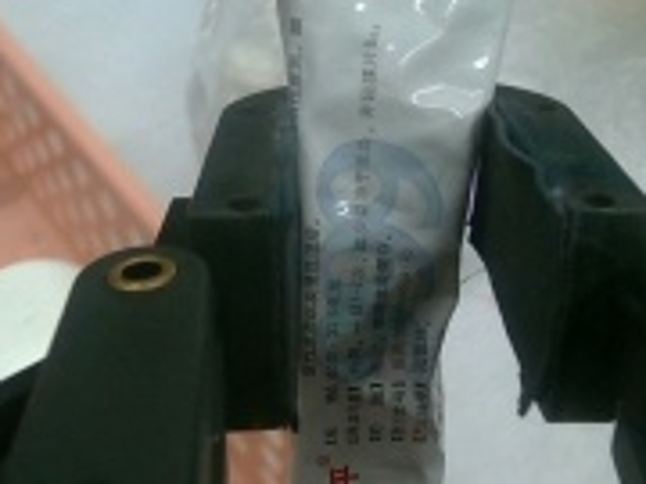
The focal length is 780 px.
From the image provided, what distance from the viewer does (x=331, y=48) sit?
0.084m

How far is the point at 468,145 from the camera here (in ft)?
0.293

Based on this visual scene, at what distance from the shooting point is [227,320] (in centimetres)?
8.2

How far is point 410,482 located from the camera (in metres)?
0.103

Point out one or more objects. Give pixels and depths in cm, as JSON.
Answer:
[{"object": "tube", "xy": [378, 206], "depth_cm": 9.5}]

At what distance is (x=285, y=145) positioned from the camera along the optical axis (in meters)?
0.090

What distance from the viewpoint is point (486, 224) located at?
0.316 ft

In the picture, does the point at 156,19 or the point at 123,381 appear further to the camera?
the point at 156,19

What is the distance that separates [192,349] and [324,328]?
3.8cm

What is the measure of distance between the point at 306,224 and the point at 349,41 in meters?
0.024

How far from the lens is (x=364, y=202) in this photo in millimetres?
95

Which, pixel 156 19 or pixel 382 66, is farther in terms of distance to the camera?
pixel 156 19

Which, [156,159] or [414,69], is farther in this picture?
[156,159]

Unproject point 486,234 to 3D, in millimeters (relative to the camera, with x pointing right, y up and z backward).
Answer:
(21, 1, -97)

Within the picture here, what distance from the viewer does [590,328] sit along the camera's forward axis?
0.079 meters

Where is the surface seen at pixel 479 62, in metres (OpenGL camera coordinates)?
(0.017, 0.020, -0.085)

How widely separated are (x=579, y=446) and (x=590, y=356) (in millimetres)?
188
